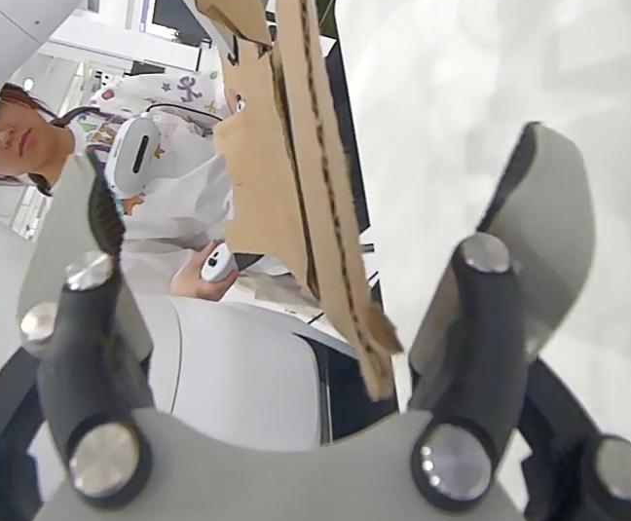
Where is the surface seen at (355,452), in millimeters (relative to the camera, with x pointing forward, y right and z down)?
(70, 5, 25)

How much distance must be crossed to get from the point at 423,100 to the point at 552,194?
1.148 feet

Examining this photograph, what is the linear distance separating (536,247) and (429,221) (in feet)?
1.027

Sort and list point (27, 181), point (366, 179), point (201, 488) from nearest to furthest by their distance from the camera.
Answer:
1. point (201, 488)
2. point (366, 179)
3. point (27, 181)

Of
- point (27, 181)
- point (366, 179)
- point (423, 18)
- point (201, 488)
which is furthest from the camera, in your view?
point (27, 181)

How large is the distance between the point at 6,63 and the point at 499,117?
51.9cm

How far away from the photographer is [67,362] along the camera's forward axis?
0.076 meters

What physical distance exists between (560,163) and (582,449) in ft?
0.157

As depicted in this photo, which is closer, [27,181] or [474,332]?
[474,332]

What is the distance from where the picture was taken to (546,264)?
87mm

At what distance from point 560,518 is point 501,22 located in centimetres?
32.1

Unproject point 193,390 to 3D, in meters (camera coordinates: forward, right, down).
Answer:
(0.509, -0.126, 0.127)

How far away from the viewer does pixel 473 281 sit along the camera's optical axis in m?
0.083

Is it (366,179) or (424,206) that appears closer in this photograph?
(424,206)

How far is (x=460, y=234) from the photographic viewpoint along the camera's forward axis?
353 millimetres

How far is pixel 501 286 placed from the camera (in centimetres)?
8.2

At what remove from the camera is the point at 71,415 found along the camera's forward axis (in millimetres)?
70

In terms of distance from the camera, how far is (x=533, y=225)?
0.287 ft

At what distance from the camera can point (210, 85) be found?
3.196 feet

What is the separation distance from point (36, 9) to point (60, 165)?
1.471 feet

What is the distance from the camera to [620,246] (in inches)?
9.01

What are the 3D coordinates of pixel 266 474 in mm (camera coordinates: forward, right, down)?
(67, -7, 27)

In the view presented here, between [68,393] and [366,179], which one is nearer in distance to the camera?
[68,393]
